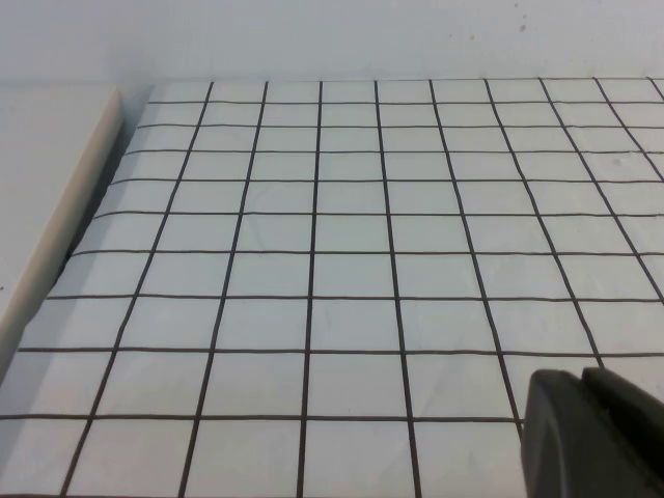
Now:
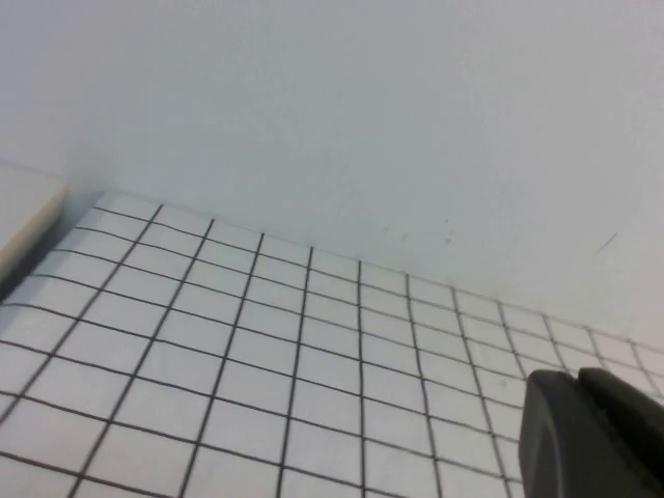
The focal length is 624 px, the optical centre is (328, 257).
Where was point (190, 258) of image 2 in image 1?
[254, 127]
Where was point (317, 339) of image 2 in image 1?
[403, 172]
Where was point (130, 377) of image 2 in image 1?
[229, 254]
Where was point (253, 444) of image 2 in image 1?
[363, 285]
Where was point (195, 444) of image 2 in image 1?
[307, 298]
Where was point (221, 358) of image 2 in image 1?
[311, 215]
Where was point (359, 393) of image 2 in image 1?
[459, 212]
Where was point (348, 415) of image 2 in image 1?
[453, 236]
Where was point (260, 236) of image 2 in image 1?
[319, 84]
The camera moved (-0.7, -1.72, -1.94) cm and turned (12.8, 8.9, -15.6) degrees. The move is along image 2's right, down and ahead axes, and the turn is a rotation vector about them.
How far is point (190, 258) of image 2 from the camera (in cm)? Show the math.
Same point in image 1: (254, 127)
Lens distortion: small
Corrected for the turn = (254, 127) rotated by (-12.8, -8.9, 15.6) degrees = (176, 237)
Shift in y = 237 - 258 = -21 px
Pixels from centre = 237 - 257 = -20 px
Depth = (focal length * move down - pixels from centre * move ahead) / shift = (624 * (-1.72) - (-20) * (-1.94)) / (-21) = (-1073.28 - 38.8) / (-21) = -1112.08 / (-21) = 53.0 cm
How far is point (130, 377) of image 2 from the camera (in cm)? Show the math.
Same point in image 1: (229, 254)
Lens distortion: small
Corrected for the turn = (229, 254) rotated by (-12.8, -8.9, 15.6) degrees = (109, 354)
Shift in y = 354 - 377 = -23 px
Pixels from centre = 354 - 257 = 97 px
Depth = (focal length * move down - pixels from centre * move ahead) / shift = (624 * (-1.72) - 97 * (-1.94)) / (-23) = (-1073.28 - (-188.18)) / (-23) = -885.1 / (-23) = 38.5 cm
